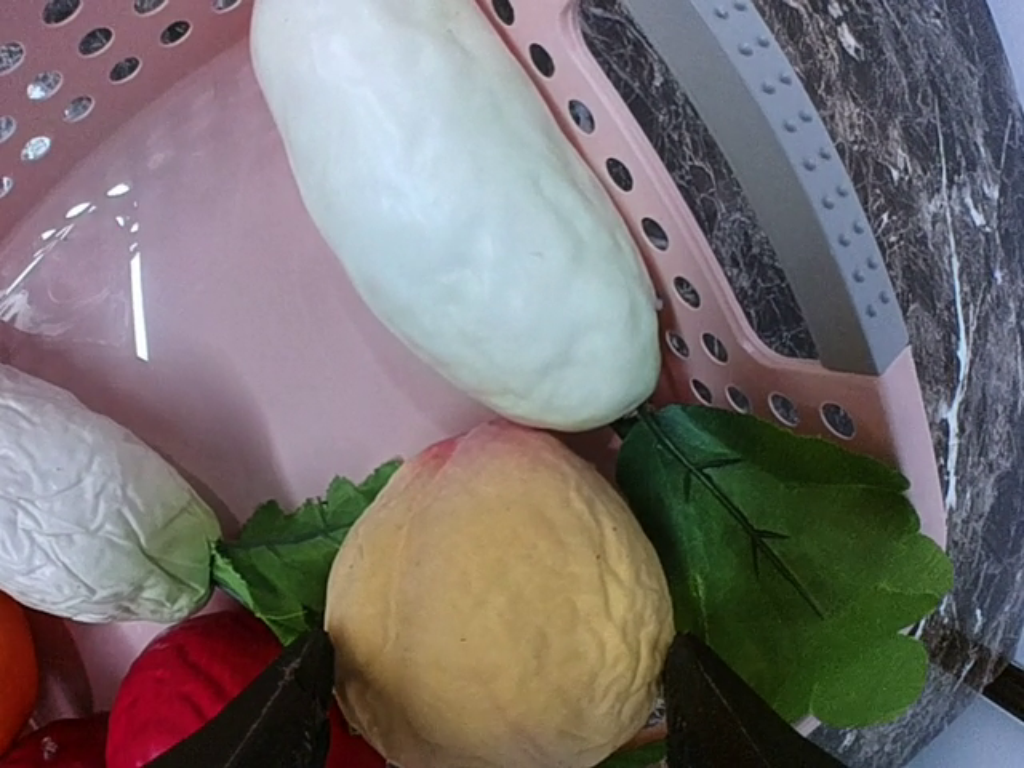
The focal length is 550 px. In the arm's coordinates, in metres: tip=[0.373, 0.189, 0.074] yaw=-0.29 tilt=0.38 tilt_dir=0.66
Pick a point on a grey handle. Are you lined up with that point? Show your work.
Grey handle: at (720, 48)
Going straight down, the gripper lands at: (499, 662)
Offset right in the image ≈ 0.027 m
Offset up in the image ≈ 0.103 m
Image right, in the arm's axes = (cos(yaw), sin(yaw)) = (cos(-0.29), sin(-0.29)) = (0.958, -0.286)
Image up, in the arm's axes = (-sin(yaw), cos(yaw)) = (0.286, 0.958)
Move = offset right · image right + offset up · image up = 0.027 · (0.958, -0.286) + 0.103 · (0.286, 0.958) = (0.055, 0.091) m
Goal = tip + move = (0.373, 0.189) + (0.055, 0.091) = (0.428, 0.280) m
Distance to move = √(0.055² + 0.091²) = 0.106 m
Lined up (within 0.02 m)? 0.106 ≥ 0.02, so no
